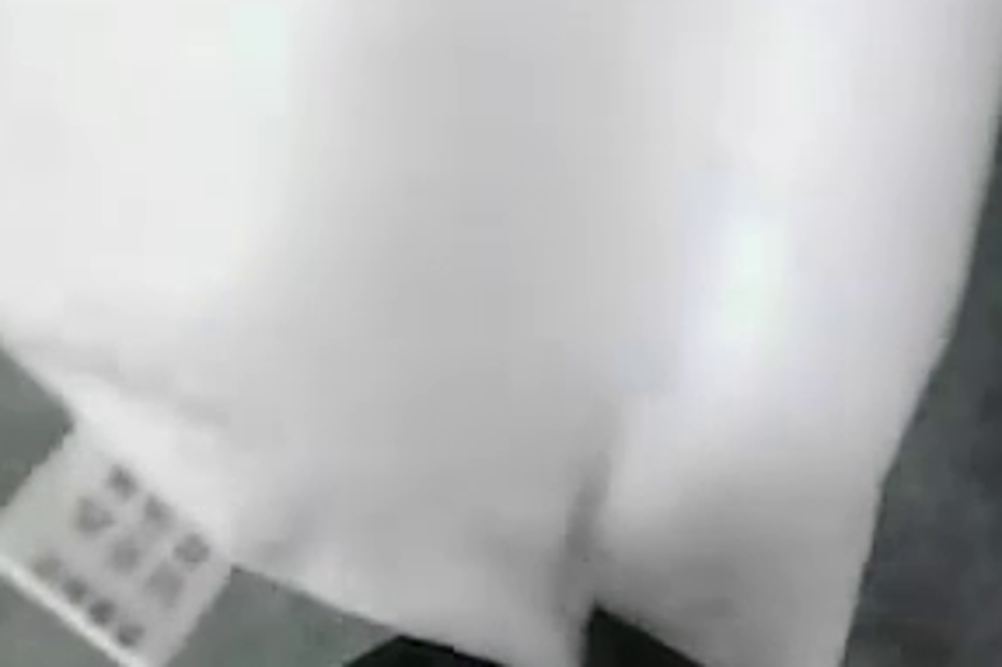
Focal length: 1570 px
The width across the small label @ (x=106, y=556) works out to 1.8 cm.
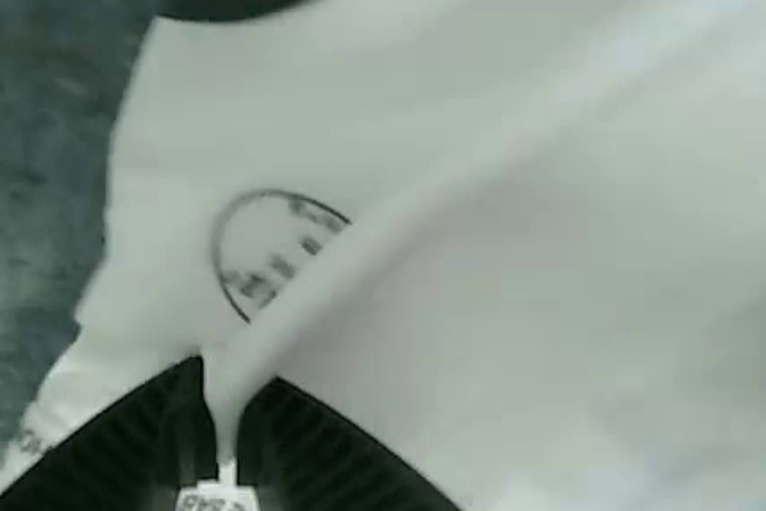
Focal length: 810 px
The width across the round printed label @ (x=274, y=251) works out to 2.3 cm.
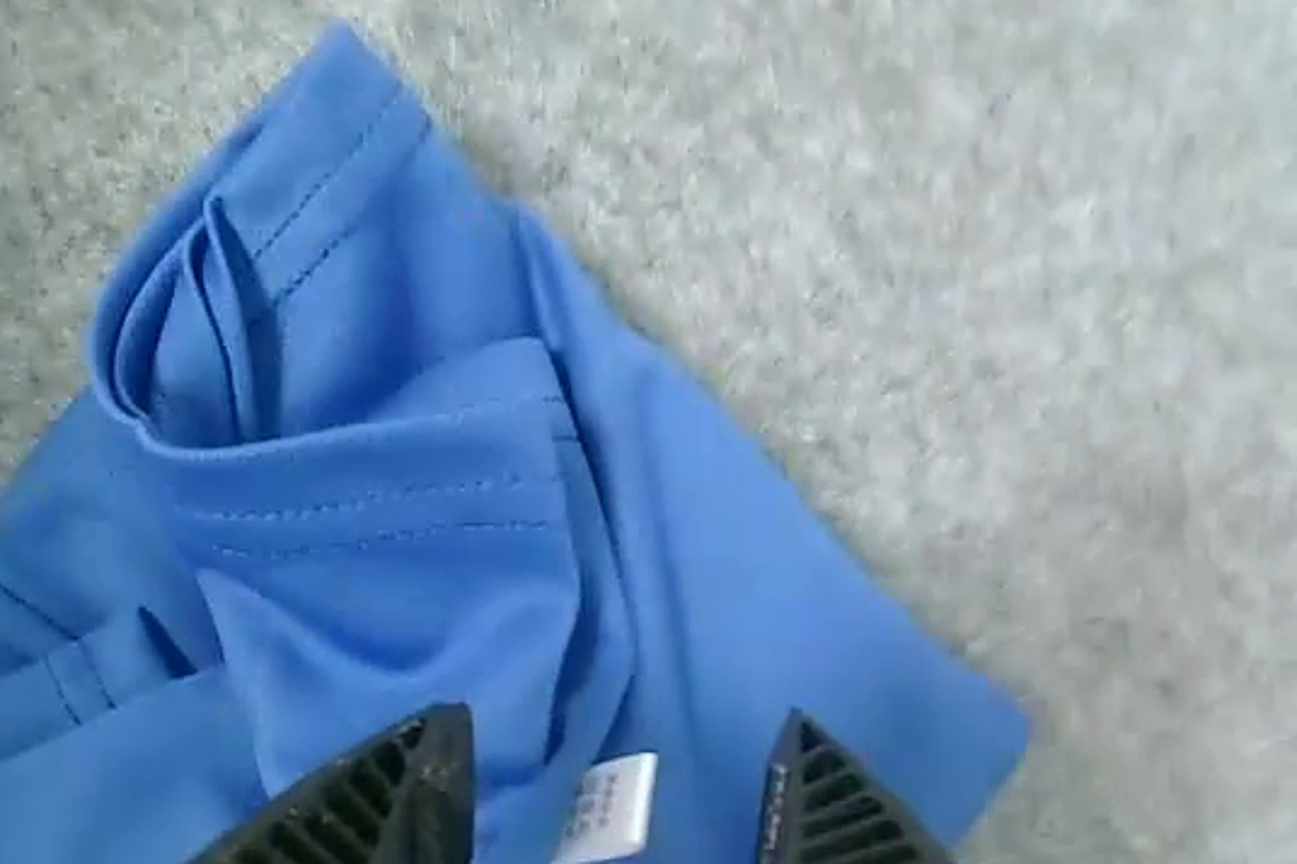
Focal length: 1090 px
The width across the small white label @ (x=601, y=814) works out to 1.2 cm.
